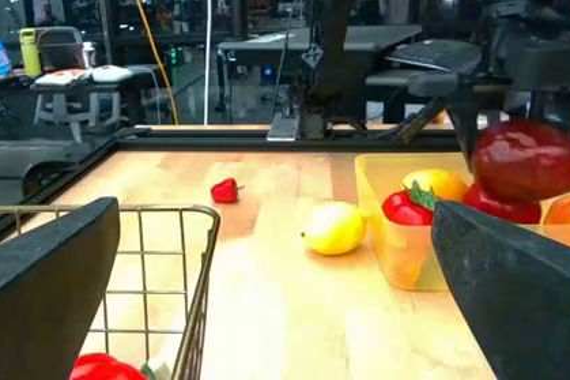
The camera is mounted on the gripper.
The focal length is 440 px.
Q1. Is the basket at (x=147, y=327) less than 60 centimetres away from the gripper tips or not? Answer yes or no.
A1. Yes

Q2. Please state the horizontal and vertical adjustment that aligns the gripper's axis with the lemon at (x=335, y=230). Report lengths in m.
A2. The gripper should go 0.084 metres right and 0.182 metres down.

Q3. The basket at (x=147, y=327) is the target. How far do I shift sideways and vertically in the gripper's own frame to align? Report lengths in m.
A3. You'd move 0.083 metres left and 0.197 metres down.

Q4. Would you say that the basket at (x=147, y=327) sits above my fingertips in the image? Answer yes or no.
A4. No.

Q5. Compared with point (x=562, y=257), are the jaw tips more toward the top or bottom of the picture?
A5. The jaw tips are closer to the top edge than point (x=562, y=257).

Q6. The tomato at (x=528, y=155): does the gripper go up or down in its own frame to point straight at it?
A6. It's down.

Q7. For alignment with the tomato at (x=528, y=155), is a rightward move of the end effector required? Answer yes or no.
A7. Yes

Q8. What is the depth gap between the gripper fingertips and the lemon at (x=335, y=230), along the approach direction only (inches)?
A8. Around 11.3 inches forward.

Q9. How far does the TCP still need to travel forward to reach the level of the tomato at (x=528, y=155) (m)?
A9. 0.240 metres ahead.

